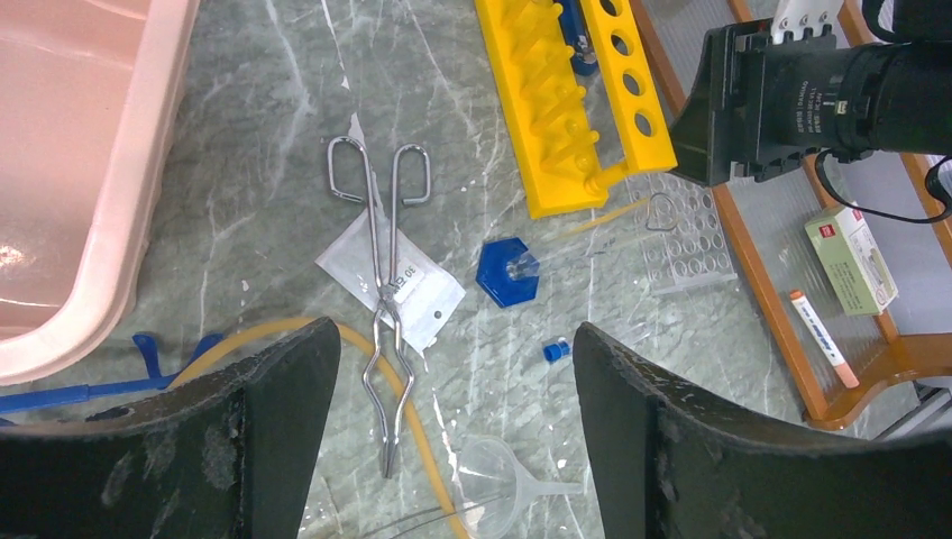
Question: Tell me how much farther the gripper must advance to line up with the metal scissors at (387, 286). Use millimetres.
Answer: Around 126 mm forward.

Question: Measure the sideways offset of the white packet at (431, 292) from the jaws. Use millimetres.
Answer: Best guess: 27 mm left.

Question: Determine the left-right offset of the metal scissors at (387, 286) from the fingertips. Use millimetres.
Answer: 56 mm left to line up with the metal scissors at (387, 286).

